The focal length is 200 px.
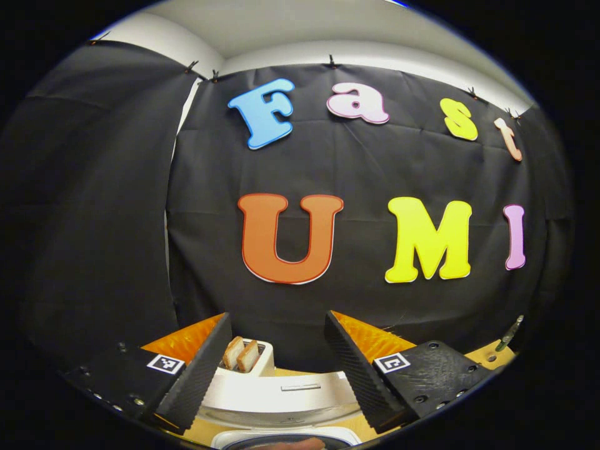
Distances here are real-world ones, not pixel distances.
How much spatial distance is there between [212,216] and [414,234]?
2.022ft

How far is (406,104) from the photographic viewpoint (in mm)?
522

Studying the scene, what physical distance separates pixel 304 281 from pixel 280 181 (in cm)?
34.1

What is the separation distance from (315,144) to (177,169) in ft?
1.564

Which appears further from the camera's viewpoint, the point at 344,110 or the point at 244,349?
the point at 344,110

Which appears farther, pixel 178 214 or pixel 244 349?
pixel 178 214

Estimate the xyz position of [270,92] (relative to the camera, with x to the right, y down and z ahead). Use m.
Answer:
(-0.100, -0.581, 0.600)

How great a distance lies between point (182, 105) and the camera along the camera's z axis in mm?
556

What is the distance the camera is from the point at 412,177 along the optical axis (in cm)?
52.8

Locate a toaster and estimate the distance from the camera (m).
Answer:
(267, 360), 0.367 m

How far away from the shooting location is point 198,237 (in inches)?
22.08

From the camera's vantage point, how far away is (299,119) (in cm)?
58.5

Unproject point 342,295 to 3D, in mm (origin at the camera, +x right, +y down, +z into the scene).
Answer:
(127, 231, 534)

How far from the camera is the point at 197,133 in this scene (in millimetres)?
603

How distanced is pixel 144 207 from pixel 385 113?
86.5 centimetres

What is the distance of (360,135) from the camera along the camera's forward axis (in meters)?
0.556

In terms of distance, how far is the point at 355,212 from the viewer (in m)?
0.554
